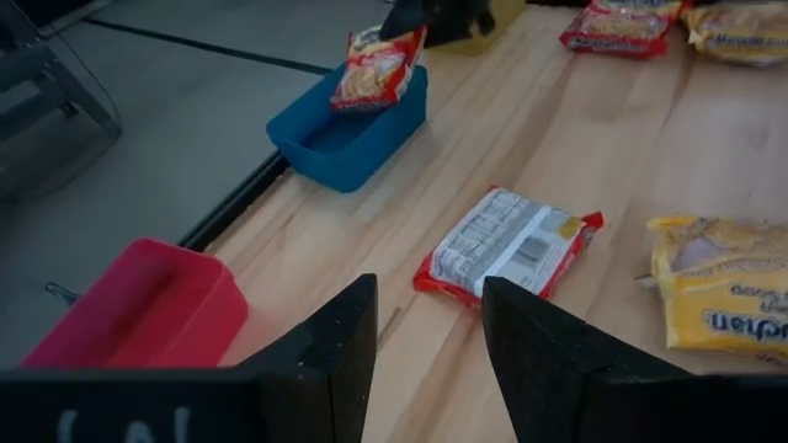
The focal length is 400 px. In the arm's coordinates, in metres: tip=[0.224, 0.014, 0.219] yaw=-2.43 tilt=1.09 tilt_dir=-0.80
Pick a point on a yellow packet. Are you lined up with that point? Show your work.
Yellow packet: at (720, 256)
Going straight down, the gripper lands: below the picture
Gap right in the picture ≈ 0.215 m
Gap up in the picture ≈ 0.124 m
Picture right, in the arm's axes = (cos(yaw), sin(yaw)) = (cos(-2.43), sin(-2.43)) = (-0.757, -0.653)
Picture up, in the arm's axes = (-sin(yaw), cos(yaw)) = (0.653, -0.757)
Move = gap right × picture right + gap up × picture up = 0.215 × (-0.757, -0.653) + 0.124 × (0.653, -0.757) = (-0.082, -0.234) m
New position = tip + move = (0.224, 0.014) + (-0.082, -0.234) = (0.142, -0.220) m
Length of the move = √((-0.082)² + (-0.234)²) = 0.248 m
Lined up (within 0.02 m)? 0.248 ≥ 0.02, so no
